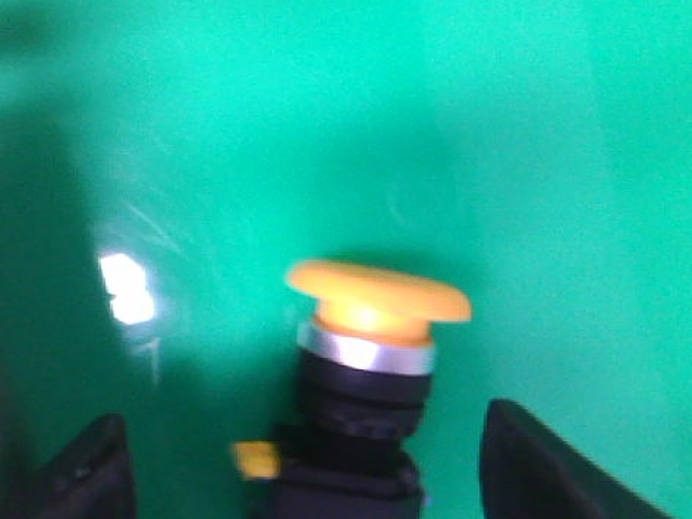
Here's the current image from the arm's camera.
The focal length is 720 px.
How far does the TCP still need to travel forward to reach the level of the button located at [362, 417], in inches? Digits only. 1.0
